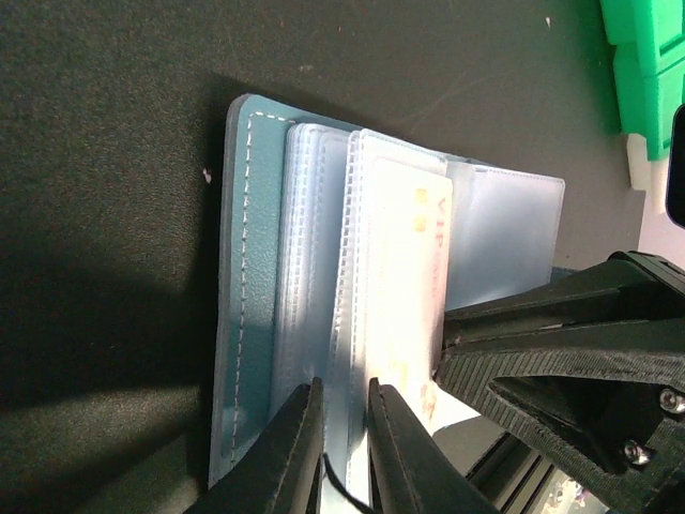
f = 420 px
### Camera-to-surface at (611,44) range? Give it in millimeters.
315 mm

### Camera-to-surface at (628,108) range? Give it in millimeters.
347 mm

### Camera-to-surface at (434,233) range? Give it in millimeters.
122 mm

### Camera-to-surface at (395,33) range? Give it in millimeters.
119 mm

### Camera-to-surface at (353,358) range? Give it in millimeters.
93 mm

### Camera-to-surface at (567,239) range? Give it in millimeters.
291 mm

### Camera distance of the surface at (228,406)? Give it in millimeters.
84 mm

